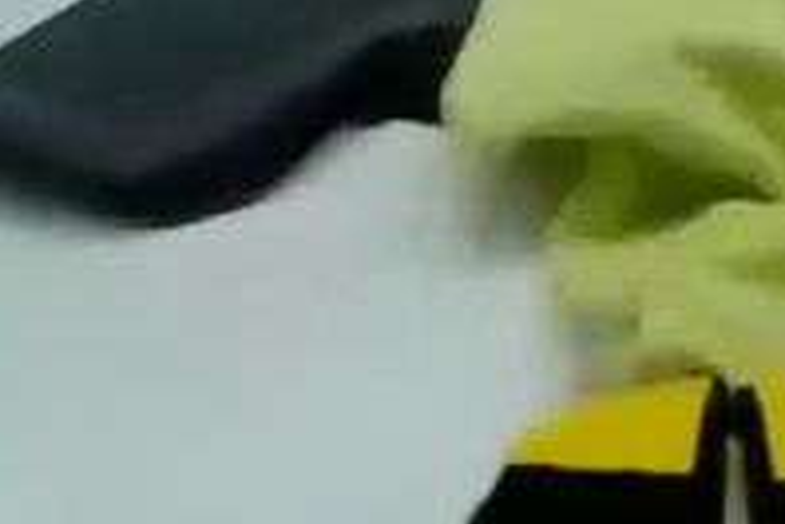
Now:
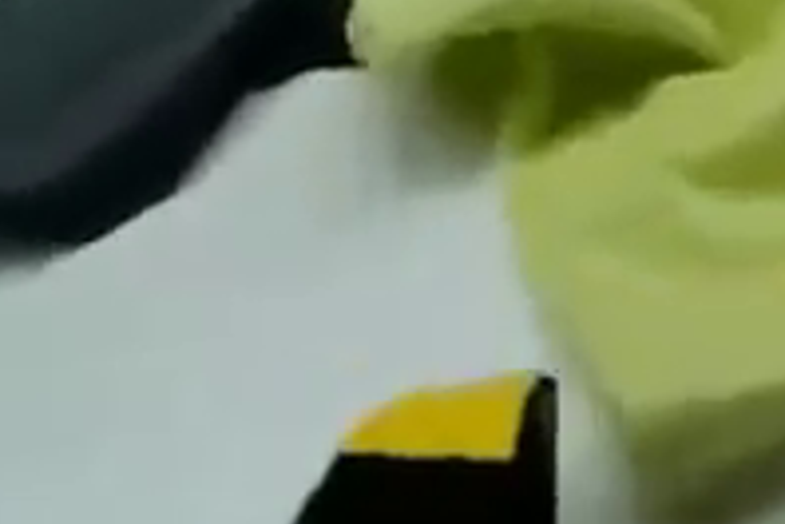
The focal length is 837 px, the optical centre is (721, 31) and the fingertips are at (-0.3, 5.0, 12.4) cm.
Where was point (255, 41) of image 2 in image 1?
[354, 86]
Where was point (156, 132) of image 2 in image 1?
[247, 149]
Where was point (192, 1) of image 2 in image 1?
[306, 26]
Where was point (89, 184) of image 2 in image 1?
[178, 181]
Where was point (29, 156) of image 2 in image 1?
[129, 141]
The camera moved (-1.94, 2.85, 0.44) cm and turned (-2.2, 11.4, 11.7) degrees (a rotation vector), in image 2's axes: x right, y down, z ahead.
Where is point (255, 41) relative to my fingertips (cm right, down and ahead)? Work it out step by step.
Match in image 1: (354, 86)
Lens distortion: too large to triangulate
Estimated depth ≈ 18.9 cm
Right of the camera ≈ -11.8 cm
Down from the camera ≈ 0.3 cm
Offset = (right, down, depth) - fingertips = (-11.8, 0.3, 18.9) - (-0.3, 5.0, 12.4) = (-11.5, -4.7, 6.5) cm
Between the fingers? no
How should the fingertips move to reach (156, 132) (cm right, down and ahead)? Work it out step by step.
Match in image 1: (247, 149)
Lens distortion: too large to triangulate
Estimated depth ≈ 16.4 cm
Right of the camera ≈ -13.4 cm
Down from the camera ≈ 2.4 cm
Offset = (right, down, depth) - fingertips = (-13.4, 2.4, 16.4) - (-0.3, 5.0, 12.4) = (-13.1, -2.6, 4.0) cm
Between the fingers? no
